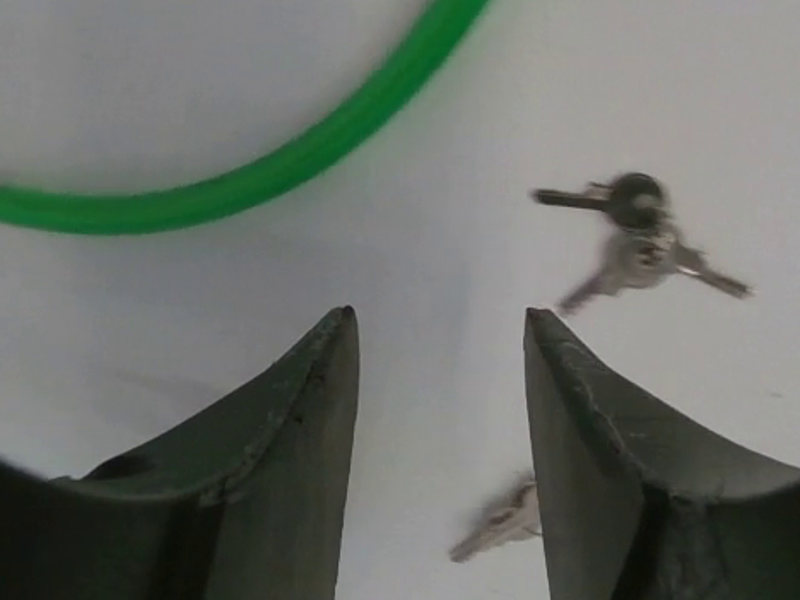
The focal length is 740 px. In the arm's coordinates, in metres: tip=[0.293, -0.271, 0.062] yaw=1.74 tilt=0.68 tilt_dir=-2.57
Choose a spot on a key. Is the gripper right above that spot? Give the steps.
Key: at (511, 520)
Where the gripper would land: (500, 254)
Gap right in the image ~ 0.005 m
Gap up in the image ~ -0.083 m
Image right, in the arm's axes = (cos(yaw), sin(yaw)) = (cos(1.74), sin(1.74)) = (-0.168, 0.986)
Image up, in the arm's axes = (-sin(yaw), cos(yaw)) = (-0.986, -0.168)
Move = gap right * image right + gap up * image up = 0.005 * (-0.168, 0.986) + (-0.083) * (-0.986, -0.168) = (0.081, 0.019) m
Goal = tip + move = (0.293, -0.271) + (0.081, 0.019) = (0.374, -0.252) m
Length of the move = sqrt(0.081**2 + 0.019**2) = 0.083 m
Lined up (within 0.02 m)? 0.083 >= 0.02, so no
